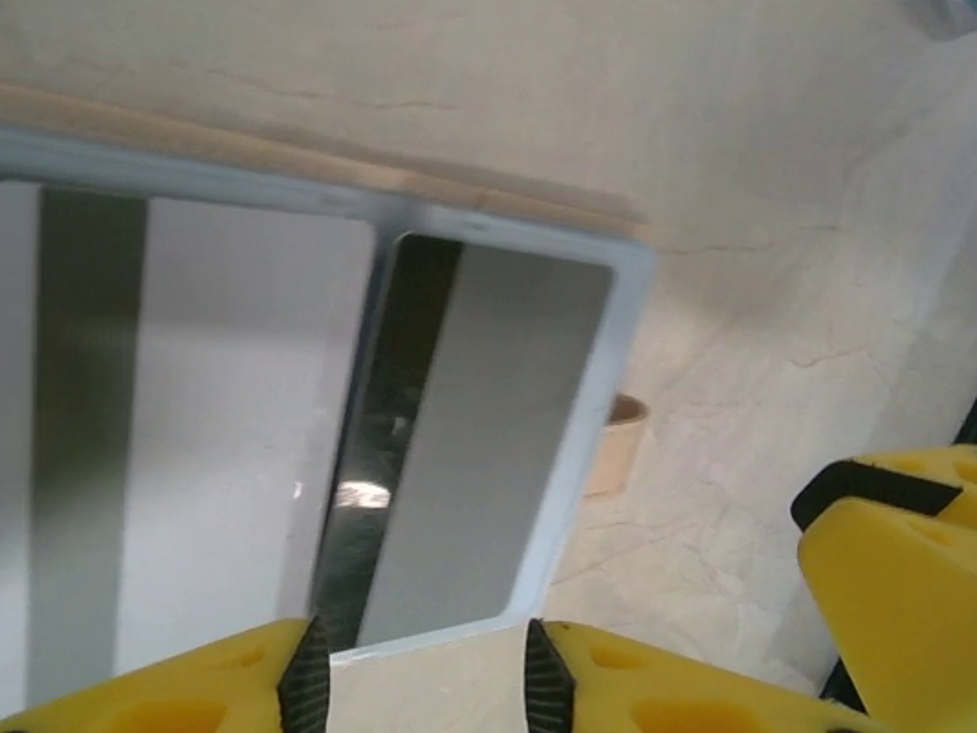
**Is the right half of the image free of the pale card seen at [231, 438]?
(A) no
(B) yes**
B

**If the pale card seen at [231, 438] and the grey card seen at [497, 438] swapped places, on which side of the pale card seen at [231, 438] would the grey card seen at [497, 438] then be in the image, left or right?
(A) right
(B) left**
B

